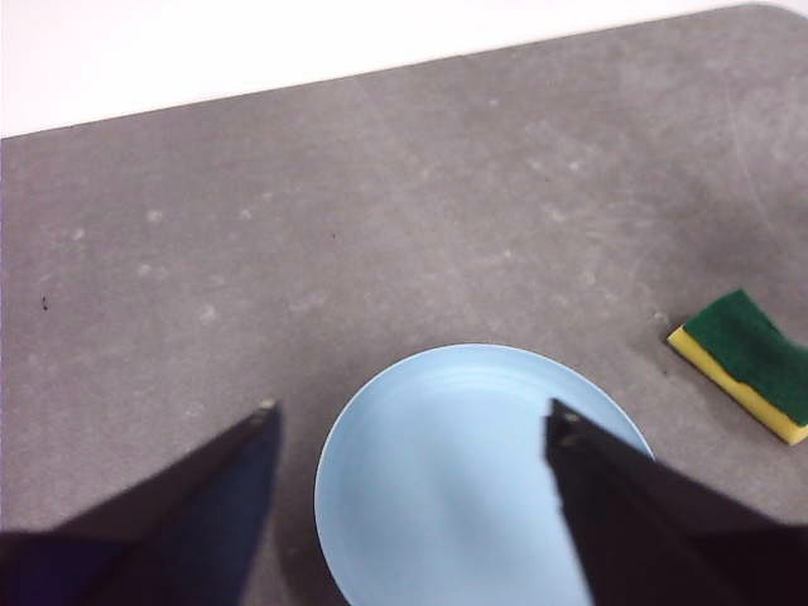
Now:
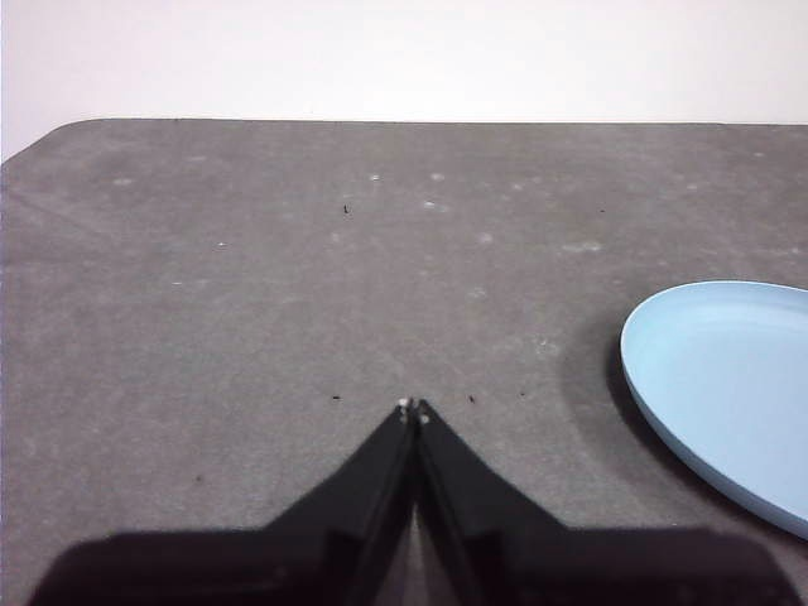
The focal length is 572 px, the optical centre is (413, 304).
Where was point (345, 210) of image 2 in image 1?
[44, 304]
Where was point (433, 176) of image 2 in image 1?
[150, 215]
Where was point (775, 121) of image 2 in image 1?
[516, 41]
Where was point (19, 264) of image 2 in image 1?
out of view
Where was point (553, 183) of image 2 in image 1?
[285, 199]
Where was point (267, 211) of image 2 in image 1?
out of view
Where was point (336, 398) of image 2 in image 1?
out of view
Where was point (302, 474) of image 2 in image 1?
out of view
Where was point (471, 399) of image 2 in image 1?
hidden
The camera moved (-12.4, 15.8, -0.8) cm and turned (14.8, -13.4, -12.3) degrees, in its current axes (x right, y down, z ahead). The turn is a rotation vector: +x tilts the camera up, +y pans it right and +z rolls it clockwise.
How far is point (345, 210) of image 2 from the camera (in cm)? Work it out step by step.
In image 1: (44, 304)
Lens distortion: small
Without the rotation = (44, 304) rotated by (-14.8, 13.4, 12.3) degrees = (199, 387)
Parallax in y = 387 - 210 = 177 px
Pixels from centre = 387 - 304 = 83 px
Depth = (focal length * move down - pixels from centre * move ahead) / parallax = (572 * 15.8 - 83 * (-0.8)) / 177 = (9037.6 - (-66.4)) / 177 = 9104 / 177 = 51.4 cm
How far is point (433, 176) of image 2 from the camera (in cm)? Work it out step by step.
In image 1: (150, 215)
Lens distortion: small
Without the rotation = (150, 215) rotated by (-14.8, 13.4, 12.3) degrees = (308, 328)
Parallax in y = 328 - 176 = 152 px
Pixels from centre = 328 - 304 = 24 px
Depth = (focal length * move down - pixels from centre * move ahead) / parallax = (572 * 15.8 - 24 * (-0.8)) / 152 = (9037.6 - (-19.2)) / 152 = 9056.8 / 152 = 59.6 cm
